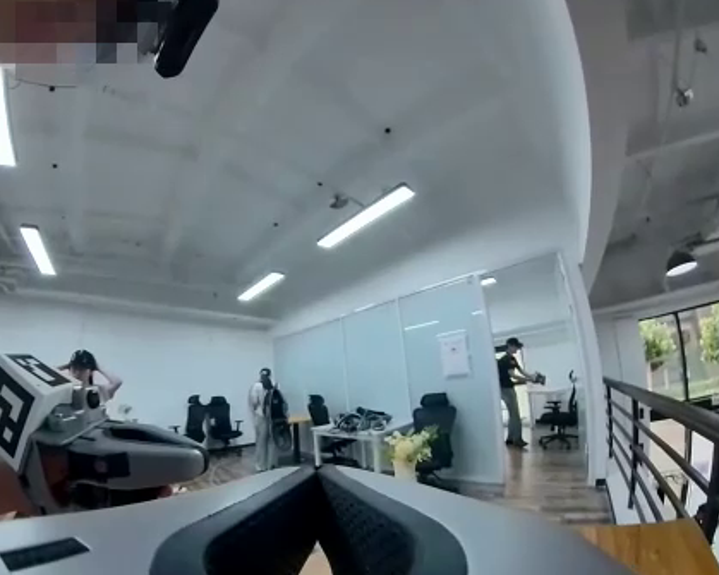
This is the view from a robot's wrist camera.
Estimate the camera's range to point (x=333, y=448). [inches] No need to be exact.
122 inches.
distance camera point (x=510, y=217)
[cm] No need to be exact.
286 centimetres.
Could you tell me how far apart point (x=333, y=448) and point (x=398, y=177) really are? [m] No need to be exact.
3.62 metres.
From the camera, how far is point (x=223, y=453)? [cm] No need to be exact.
351 centimetres.
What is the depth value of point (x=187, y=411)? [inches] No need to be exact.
138 inches.
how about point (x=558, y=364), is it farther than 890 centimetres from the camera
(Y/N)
N.
